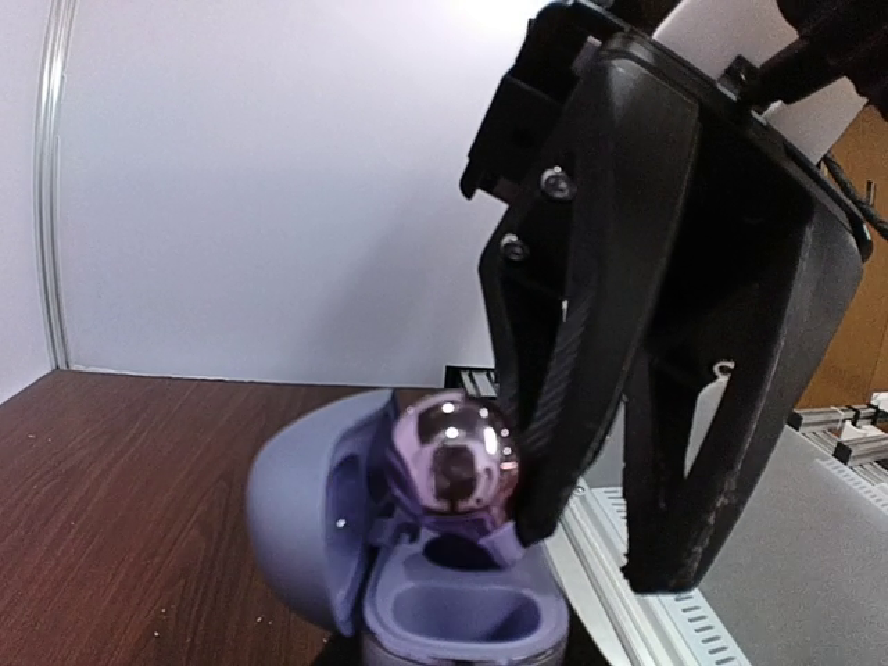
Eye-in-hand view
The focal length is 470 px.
From the gripper camera's point of view, where exactly is the lilac earbud? Please answer with x, y, z in inches using the axes x right, y up, z backward. Answer: (0.0, -0.6, -2.4)
